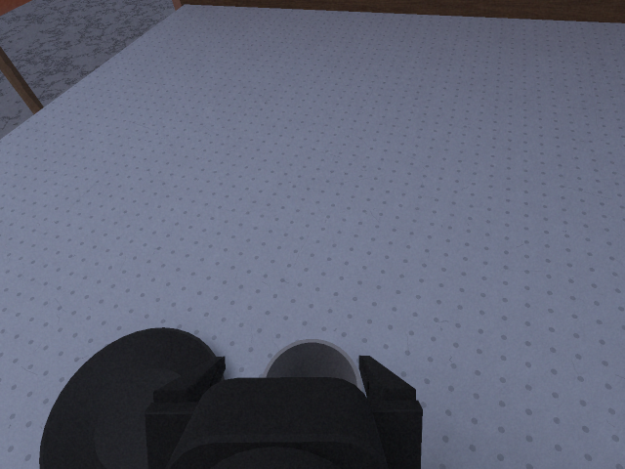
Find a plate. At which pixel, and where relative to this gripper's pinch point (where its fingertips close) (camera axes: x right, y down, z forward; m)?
(116, 400), offset (-0.180, 0.101, 0.186)

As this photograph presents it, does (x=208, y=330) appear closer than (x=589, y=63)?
Yes

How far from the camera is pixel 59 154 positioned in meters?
0.63

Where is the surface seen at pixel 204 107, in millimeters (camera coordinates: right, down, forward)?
(-201, -236, 688)

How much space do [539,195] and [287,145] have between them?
14.47 inches

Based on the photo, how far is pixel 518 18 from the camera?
2.673 ft

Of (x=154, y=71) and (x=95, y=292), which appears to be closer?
(x=95, y=292)

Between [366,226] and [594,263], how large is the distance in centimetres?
25.6

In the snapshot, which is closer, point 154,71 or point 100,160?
point 100,160

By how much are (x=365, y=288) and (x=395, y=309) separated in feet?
0.13

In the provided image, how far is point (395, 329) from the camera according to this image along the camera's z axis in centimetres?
38.2

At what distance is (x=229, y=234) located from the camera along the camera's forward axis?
0.48 m

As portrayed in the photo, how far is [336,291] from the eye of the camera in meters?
0.42

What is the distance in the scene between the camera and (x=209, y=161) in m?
0.58

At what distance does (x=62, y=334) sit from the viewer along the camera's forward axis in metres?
0.41

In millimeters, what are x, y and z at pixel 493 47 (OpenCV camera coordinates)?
(365, -376, 743)

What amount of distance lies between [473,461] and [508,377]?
0.08 m

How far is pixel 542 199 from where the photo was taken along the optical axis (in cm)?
47.8
